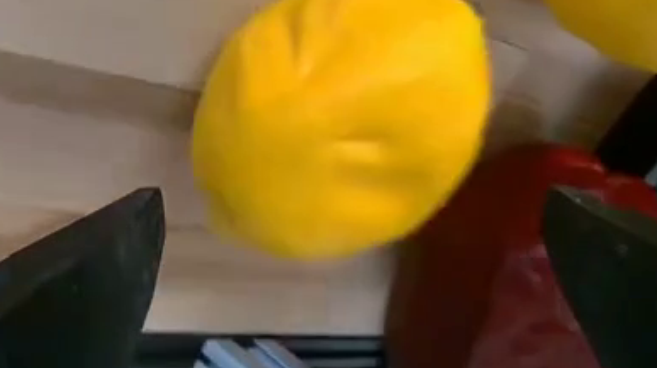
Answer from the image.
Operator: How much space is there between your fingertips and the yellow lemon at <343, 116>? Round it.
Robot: 0.02m.
